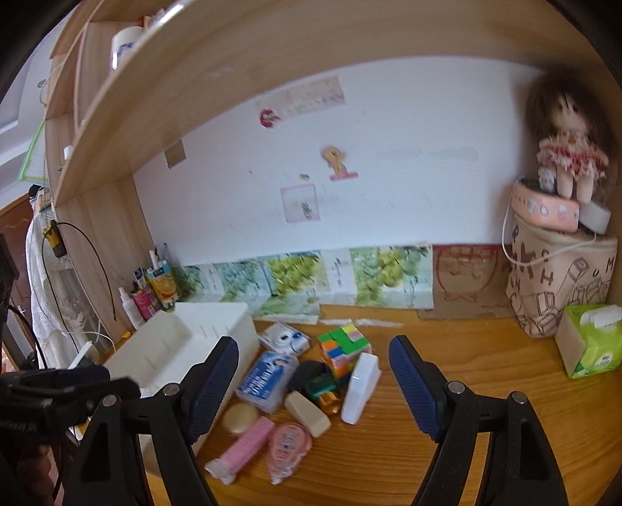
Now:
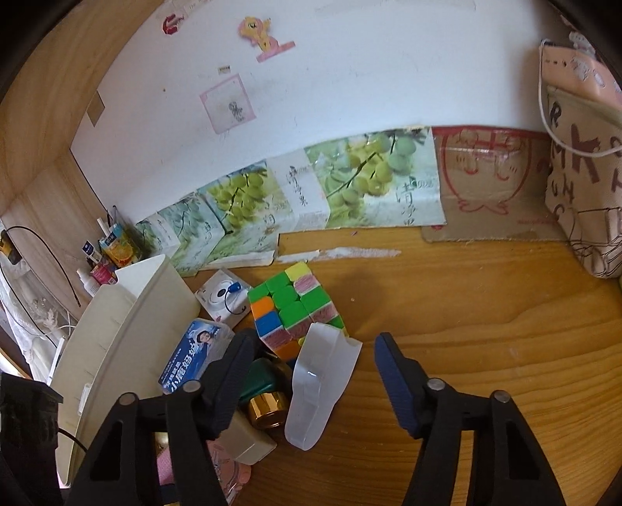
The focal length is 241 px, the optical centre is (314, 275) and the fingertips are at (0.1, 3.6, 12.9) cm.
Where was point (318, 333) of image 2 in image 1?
[367, 358]
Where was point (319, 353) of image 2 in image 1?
[367, 367]
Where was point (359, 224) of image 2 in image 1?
[378, 304]
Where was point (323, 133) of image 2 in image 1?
[363, 241]
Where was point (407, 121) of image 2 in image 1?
[418, 239]
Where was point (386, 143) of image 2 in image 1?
[402, 253]
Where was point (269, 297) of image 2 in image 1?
[333, 340]
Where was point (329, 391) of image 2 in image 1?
[367, 392]
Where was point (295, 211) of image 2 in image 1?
[332, 289]
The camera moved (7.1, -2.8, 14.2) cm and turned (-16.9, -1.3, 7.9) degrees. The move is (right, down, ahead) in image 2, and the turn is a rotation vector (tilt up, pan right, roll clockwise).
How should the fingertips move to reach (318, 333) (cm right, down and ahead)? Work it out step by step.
Same point in image 1: (367, 358)
Lens distortion: too large to triangulate
Depth ≈ 13.6 cm
Right of the camera = (x - centre x) · depth / focal length = (318 - 314) · 13.6 / 241 = 0.2 cm
Down from the camera = (y - centre y) · depth / focal length = (333 - 275) · 13.6 / 241 = 3.3 cm
From the fingertips = (right, down, depth) - fingertips = (0.2, 3.3, 13.6) - (0.1, 3.6, 12.9) = (0.1, -0.3, 0.7) cm
Between the fingers? maybe
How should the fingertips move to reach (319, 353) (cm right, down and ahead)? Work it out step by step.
Same point in image 1: (367, 367)
Lens distortion: too large to triangulate
Depth ≈ 13.0 cm
Right of the camera ≈ 0.3 cm
Down from the camera ≈ 4.4 cm
From the fingertips = (right, down, depth) - fingertips = (0.3, 4.4, 13.0) - (0.1, 3.6, 12.9) = (0.2, 0.8, 0.1) cm
Between the fingers? yes
